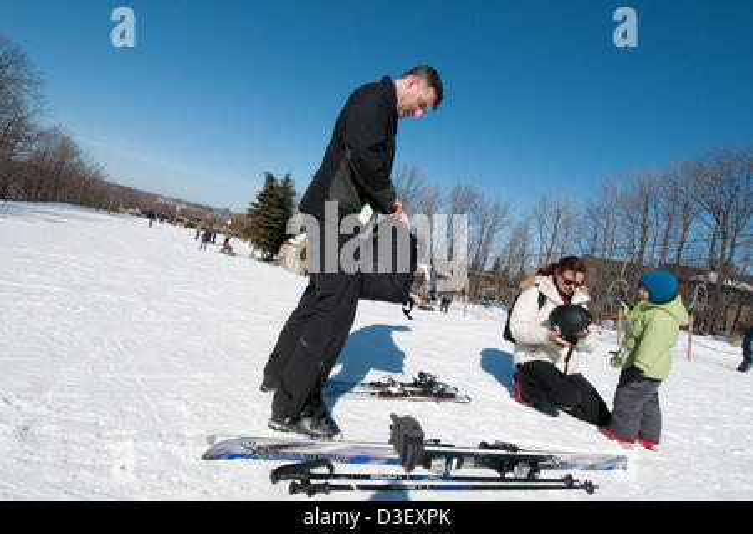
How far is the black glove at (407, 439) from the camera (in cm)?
172.9
